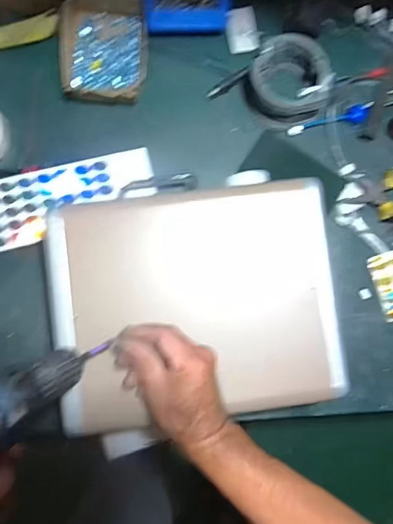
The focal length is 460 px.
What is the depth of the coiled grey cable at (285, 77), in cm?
64.7
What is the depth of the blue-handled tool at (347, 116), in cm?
67.7
